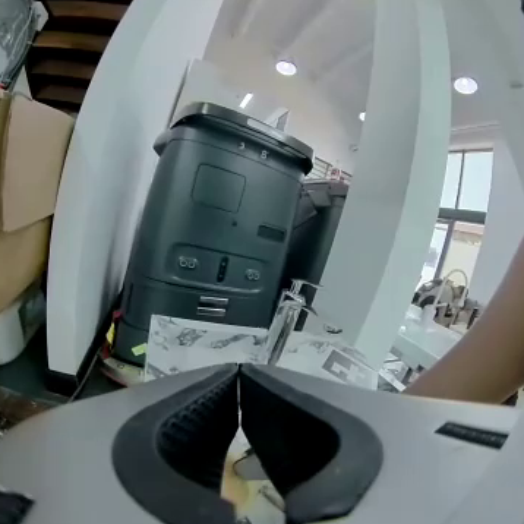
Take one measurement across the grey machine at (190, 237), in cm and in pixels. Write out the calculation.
Physical size: about 53.6 cm
Edge pixels: (138, 225), (286, 260)
Size in pixels = sqrt((286 - 138)^2 + (260 - 225)^2) = 152 px
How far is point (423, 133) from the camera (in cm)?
47.4
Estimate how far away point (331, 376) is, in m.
0.18
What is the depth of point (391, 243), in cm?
52.2
